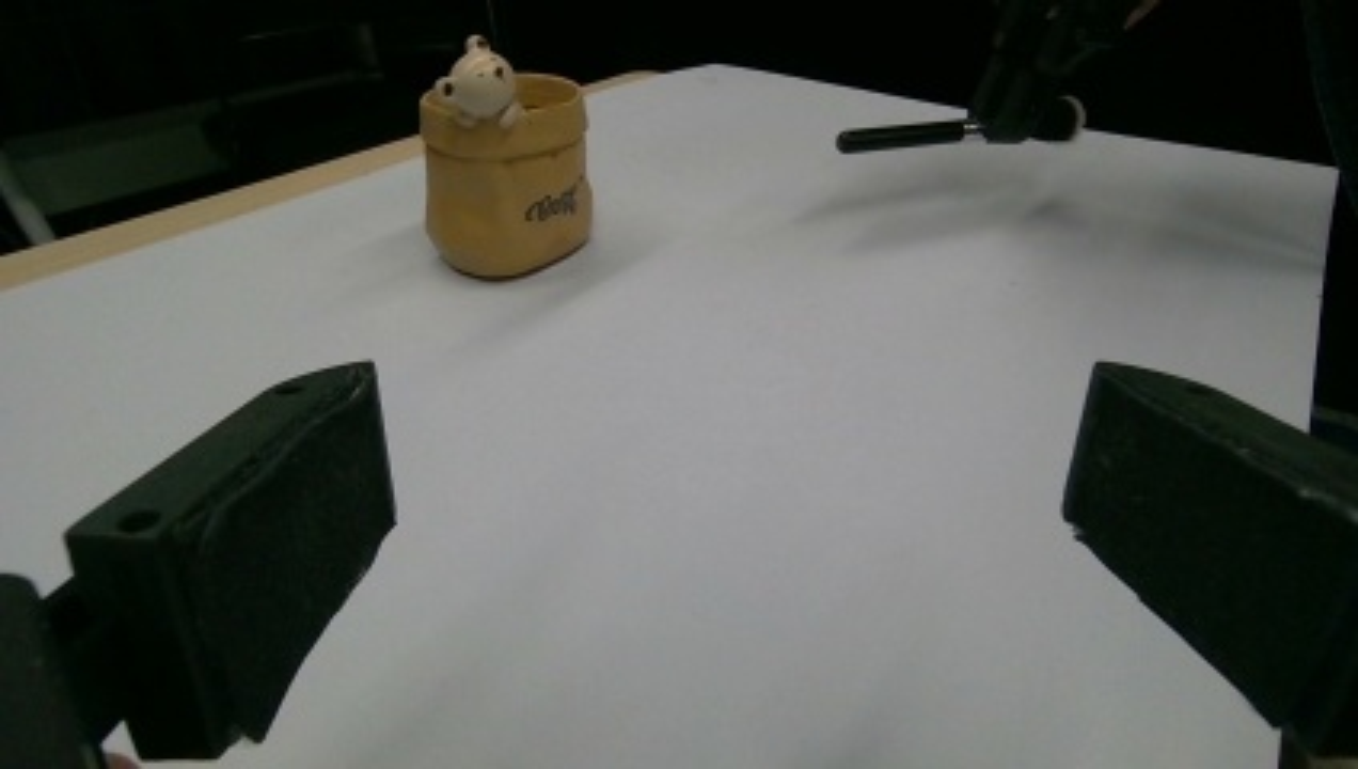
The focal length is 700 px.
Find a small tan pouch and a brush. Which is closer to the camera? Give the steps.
Small tan pouch: pixel (504, 177), depth ≈ 30.9 cm
Brush: pixel (908, 136), depth ≈ 37.2 cm
Comparison: 30.9 < 37.2
Closer: small tan pouch
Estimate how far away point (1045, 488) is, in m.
0.228
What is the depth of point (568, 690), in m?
0.170
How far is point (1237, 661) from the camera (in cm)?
7.1
